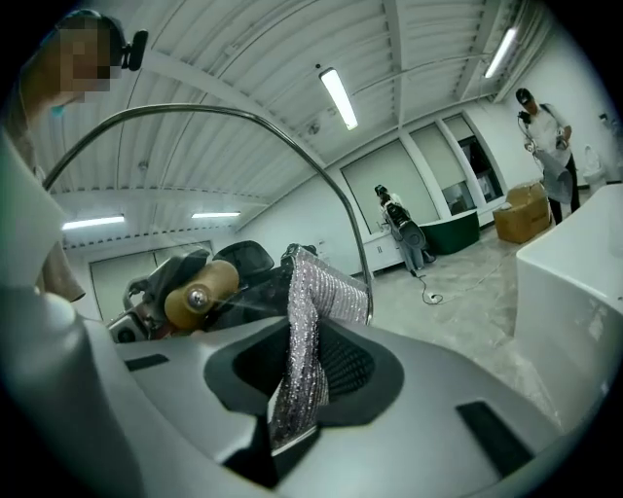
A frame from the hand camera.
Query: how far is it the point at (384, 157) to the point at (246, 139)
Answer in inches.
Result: 111.3 in.
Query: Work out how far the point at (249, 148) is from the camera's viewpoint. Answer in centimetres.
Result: 201.5 cm.
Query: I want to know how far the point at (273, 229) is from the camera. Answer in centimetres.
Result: 427.5 cm.
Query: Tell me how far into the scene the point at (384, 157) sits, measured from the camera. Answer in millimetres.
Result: 2819 mm.
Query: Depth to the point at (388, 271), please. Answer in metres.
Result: 2.680 m.
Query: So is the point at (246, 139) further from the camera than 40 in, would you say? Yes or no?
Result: Yes.
